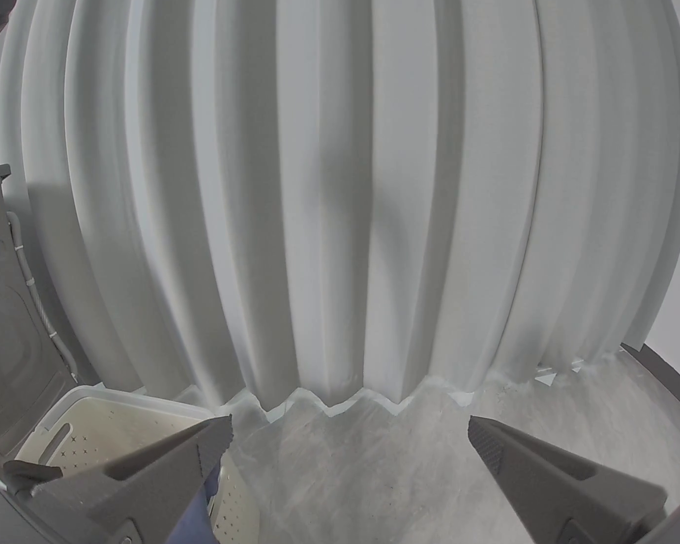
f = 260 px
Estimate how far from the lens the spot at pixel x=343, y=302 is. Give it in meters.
0.607 meters
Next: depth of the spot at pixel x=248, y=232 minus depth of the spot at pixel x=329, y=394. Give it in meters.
-0.170 meters
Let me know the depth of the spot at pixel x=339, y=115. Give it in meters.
0.455 meters
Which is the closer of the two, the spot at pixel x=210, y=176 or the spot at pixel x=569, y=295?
the spot at pixel x=210, y=176
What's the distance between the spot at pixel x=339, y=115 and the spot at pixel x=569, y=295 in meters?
0.860 meters
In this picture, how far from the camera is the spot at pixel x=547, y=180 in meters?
0.539 meters
